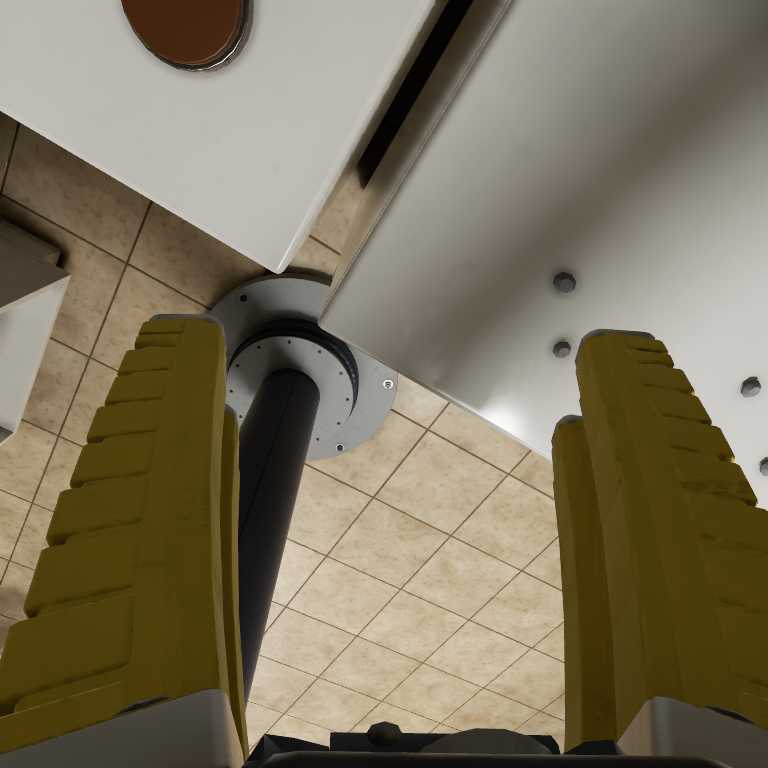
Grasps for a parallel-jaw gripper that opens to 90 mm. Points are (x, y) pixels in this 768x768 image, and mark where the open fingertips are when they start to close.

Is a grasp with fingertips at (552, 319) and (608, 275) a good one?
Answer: No

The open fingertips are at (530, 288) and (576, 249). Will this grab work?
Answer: No

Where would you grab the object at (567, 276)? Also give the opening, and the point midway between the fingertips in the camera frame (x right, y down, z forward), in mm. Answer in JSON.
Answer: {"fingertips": [[543, 296], [583, 265]], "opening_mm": 35, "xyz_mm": [133, -76, 368]}

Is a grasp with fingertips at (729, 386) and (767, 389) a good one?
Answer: Yes

